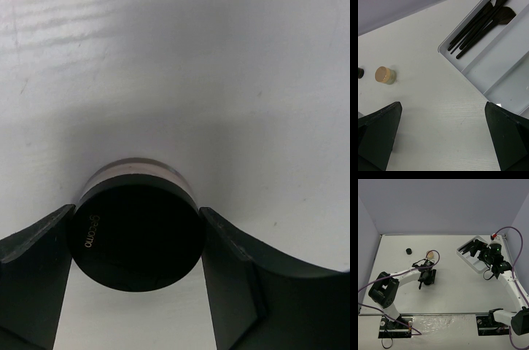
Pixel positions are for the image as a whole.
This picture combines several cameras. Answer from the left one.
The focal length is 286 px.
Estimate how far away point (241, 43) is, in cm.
11.8
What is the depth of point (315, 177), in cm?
14.7
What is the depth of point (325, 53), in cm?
12.0
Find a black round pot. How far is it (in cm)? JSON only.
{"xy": [137, 237], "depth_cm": 12.5}
